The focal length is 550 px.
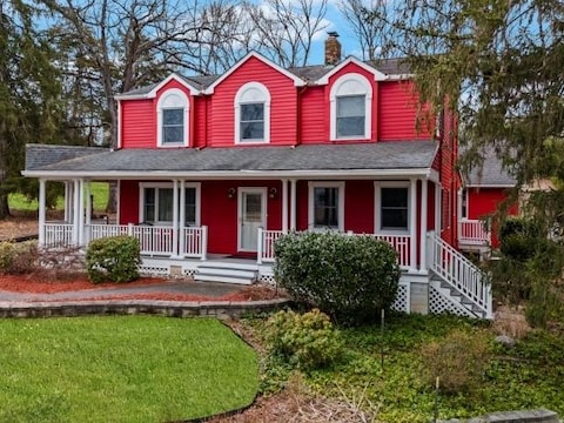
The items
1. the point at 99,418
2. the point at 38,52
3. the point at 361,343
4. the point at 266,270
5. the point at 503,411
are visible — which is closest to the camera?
the point at 99,418

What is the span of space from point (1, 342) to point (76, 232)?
22.4 ft

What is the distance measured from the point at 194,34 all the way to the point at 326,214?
1809cm

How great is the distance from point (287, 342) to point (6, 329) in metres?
4.66

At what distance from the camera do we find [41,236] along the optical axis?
14.8 metres

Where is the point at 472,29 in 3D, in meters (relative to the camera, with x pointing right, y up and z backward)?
(2.45, 2.33, -7.16)

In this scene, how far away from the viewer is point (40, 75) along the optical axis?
2384 centimetres

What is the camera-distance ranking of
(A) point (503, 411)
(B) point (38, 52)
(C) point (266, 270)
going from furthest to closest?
(B) point (38, 52) > (C) point (266, 270) > (A) point (503, 411)

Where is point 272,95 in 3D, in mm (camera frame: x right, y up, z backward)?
(-282, 3181, -14999)

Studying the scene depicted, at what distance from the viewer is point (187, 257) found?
13.8 metres

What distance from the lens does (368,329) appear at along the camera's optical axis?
1009cm

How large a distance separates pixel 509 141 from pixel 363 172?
13.6 feet

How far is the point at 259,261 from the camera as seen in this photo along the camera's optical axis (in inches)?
506

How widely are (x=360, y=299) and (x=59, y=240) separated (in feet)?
29.3

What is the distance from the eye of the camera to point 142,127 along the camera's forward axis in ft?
54.7

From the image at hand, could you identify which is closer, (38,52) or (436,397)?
(436,397)

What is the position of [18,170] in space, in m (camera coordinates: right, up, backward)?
(-11.75, 1.80, -23.69)

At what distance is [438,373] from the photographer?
699 centimetres

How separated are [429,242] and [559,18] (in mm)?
5991

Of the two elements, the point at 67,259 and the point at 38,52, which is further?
the point at 38,52

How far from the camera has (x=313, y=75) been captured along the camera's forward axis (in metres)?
15.5

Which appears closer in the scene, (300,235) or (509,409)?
(509,409)

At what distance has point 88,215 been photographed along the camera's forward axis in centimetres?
1519
